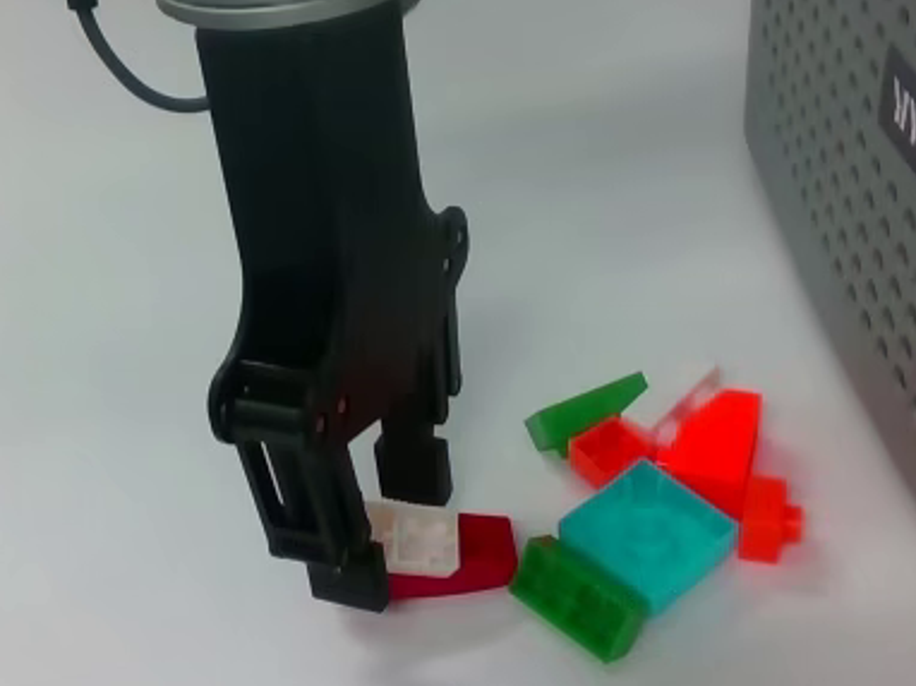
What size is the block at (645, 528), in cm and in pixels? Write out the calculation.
Actual span ≈ 3.3 cm
Edge pixels: (601, 492), (703, 576)
Span in pixels = √((703 − 601)² + (576 − 492)²) = 132 px
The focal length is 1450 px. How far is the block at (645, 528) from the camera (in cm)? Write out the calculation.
Depth = focal length × actual span ÷ span in pixels = 1450 × 3.3 ÷ 132 = 36.2 cm
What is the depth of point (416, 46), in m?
0.547
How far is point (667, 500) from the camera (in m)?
0.370
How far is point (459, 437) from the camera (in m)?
0.408
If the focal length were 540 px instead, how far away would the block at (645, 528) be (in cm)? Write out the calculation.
Depth = focal length × actual span ÷ span in pixels = 540 × 3.3 ÷ 132 = 13.5 cm
